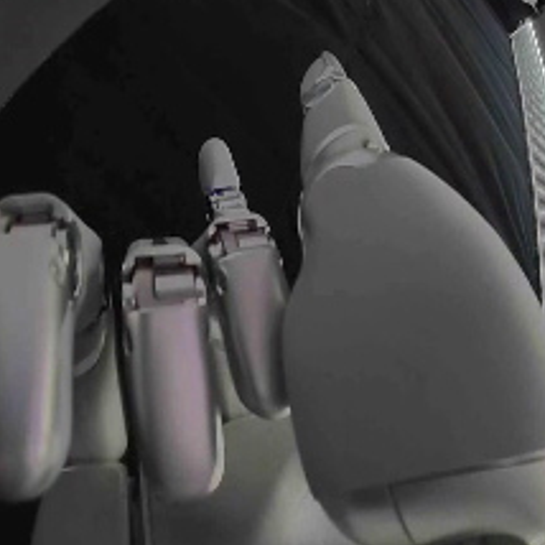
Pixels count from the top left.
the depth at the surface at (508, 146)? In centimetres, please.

138.1 cm

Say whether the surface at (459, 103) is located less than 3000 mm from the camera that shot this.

Yes

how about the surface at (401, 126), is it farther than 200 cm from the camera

No

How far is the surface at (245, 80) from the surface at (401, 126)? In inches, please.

18.5 in

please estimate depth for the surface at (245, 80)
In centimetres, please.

56.4 cm

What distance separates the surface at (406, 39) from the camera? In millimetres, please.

972 mm

